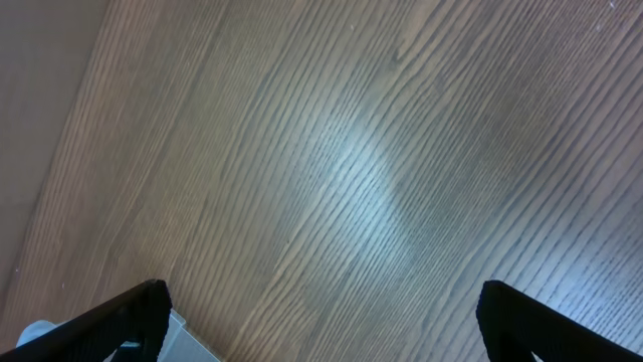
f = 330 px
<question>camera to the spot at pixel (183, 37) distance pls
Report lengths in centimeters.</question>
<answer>39.8 cm.</answer>
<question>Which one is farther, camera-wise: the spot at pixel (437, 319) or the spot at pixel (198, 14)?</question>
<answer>The spot at pixel (198, 14).</answer>
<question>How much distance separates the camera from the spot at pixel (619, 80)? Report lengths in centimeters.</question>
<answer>27.6 cm.</answer>
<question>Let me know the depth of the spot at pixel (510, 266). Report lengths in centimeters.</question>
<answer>30.9 cm.</answer>
